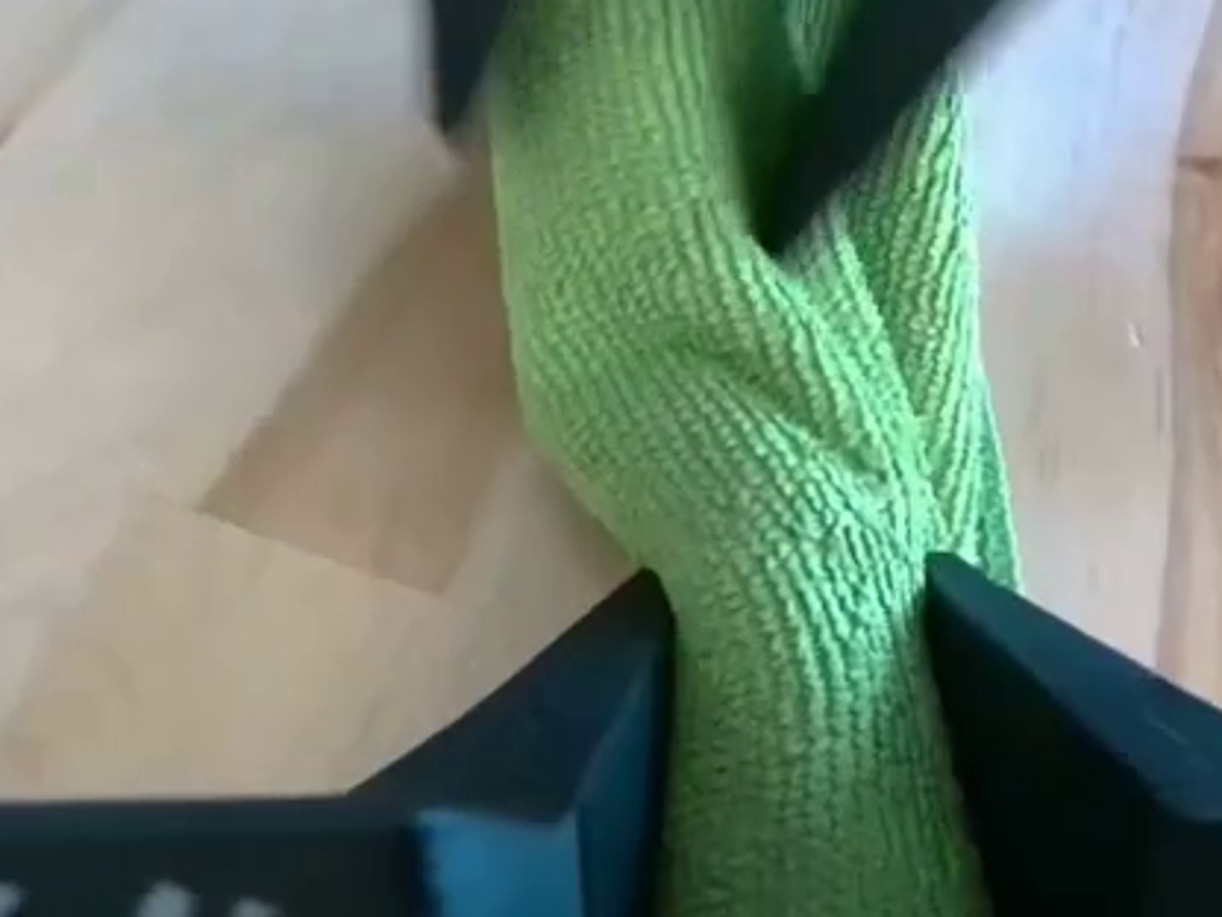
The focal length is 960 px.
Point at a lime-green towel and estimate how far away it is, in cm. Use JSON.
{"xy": [759, 415], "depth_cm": 9.3}
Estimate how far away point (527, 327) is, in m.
0.102
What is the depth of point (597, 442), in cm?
9.7
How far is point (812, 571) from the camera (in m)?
0.087
